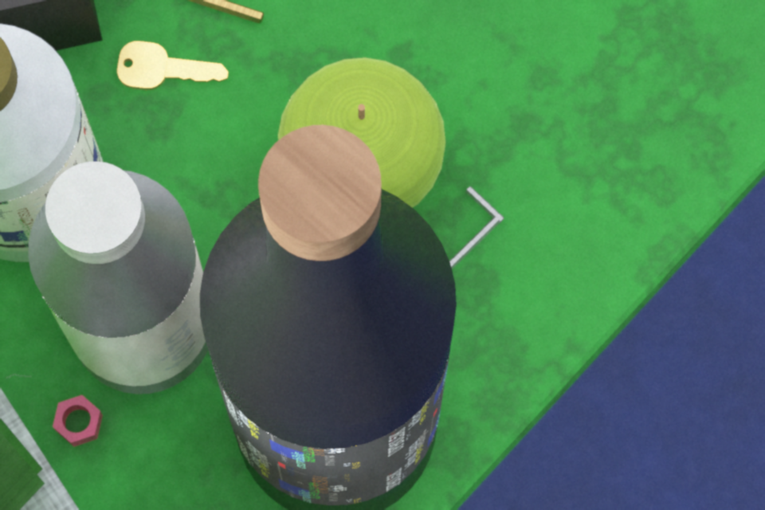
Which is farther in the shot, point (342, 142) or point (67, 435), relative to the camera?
point (67, 435)

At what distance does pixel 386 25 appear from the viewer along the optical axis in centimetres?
86.0

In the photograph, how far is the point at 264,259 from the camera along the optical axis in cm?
58.9

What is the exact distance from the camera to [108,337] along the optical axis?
28.74 inches

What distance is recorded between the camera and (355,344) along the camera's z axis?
0.599 metres

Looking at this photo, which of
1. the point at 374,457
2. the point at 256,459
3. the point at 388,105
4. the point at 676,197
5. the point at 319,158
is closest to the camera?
the point at 319,158

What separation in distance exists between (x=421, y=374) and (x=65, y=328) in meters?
0.170

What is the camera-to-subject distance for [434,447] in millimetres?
815

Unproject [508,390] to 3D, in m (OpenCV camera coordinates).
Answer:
(0.048, 0.051, 0.821)

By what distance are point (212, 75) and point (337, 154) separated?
33.1 centimetres

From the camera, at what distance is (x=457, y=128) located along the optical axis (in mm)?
849

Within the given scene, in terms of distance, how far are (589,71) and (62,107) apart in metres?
0.222

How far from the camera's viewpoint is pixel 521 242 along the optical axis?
0.836 metres

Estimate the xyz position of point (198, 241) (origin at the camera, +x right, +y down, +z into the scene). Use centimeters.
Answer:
(-7.1, -0.5, 83.6)

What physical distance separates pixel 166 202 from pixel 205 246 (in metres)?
0.117

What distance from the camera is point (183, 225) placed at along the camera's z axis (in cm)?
72.2

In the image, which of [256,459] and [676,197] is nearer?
[256,459]
